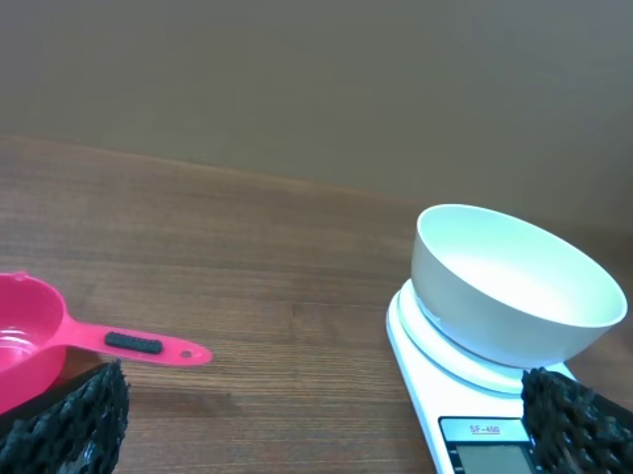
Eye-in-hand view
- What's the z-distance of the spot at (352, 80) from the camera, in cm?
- around 56.9 cm
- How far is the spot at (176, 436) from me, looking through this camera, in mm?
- around 259 mm
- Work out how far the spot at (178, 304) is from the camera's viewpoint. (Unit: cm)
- around 35.6 cm
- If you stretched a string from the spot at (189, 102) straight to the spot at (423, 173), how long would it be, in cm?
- around 35.1 cm
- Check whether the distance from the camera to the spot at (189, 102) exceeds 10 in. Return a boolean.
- true
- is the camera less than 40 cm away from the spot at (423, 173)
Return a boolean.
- false
